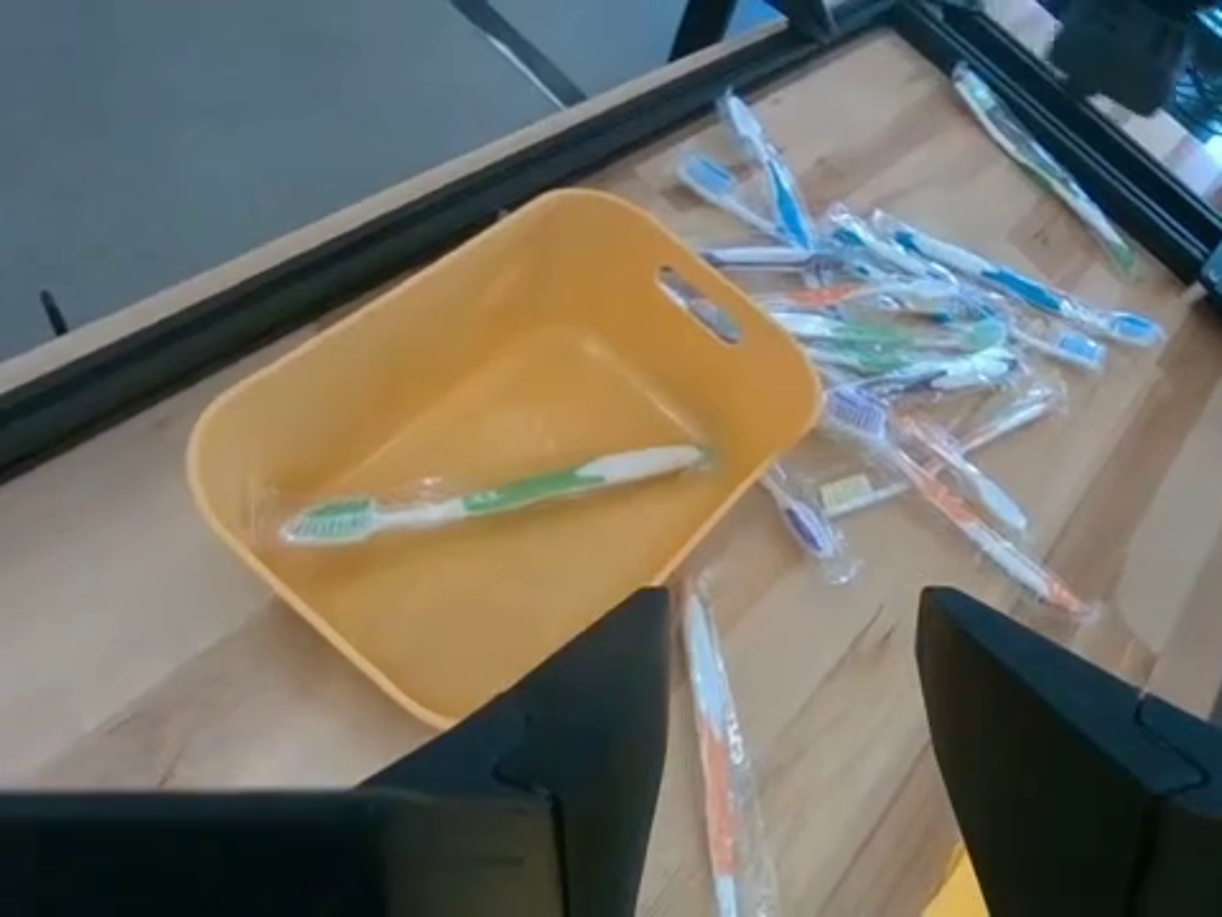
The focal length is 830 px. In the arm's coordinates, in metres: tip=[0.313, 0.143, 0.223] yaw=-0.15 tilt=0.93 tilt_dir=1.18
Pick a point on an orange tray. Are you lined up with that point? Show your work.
Orange tray: pixel (528, 365)
Spot straight below the gripper: (567, 837)
Offset right in the image ≈ -0.042 m
Offset up in the image ≈ 0.201 m
Image right, in the arm's axes = (cos(yaw), sin(yaw)) = (cos(-0.15), sin(-0.15)) = (0.989, -0.149)
Image up, in the arm's axes = (-sin(yaw), cos(yaw)) = (0.149, 0.989)
Move = offset right × image right + offset up × image up = -0.042 × (0.989, -0.149) + 0.201 × (0.149, 0.989) = (-0.012, 0.205) m
New position = tip + move = (0.313, 0.143) + (-0.012, 0.205) = (0.301, 0.348) m
Length of the move = √((-0.012)² + 0.205²) = 0.205 m
Lined up (within 0.02 m)? 0.205 ≥ 0.02, so no
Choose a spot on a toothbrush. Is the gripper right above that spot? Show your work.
Toothbrush: pixel (347, 520)
Spot straight below the gripper: (567, 837)
Offset right in the image ≈ -0.096 m
Offset up in the image ≈ 0.099 m
Image right, in the arm's axes = (cos(yaw), sin(yaw)) = (cos(-0.15), sin(-0.15)) = (0.989, -0.149)
Image up, in the arm's axes = (-sin(yaw), cos(yaw)) = (0.149, 0.989)
Move = offset right × image right + offset up × image up = -0.096 × (0.989, -0.149) + 0.099 × (0.149, 0.989) = (-0.080, 0.112) m
New position = tip + move = (0.313, 0.143) + (-0.080, 0.112) = (0.233, 0.255) m
Length of the move = √((-0.080)² + 0.112²) = 0.138 m
Lined up (within 0.02 m)? 0.138 ≥ 0.02, so no
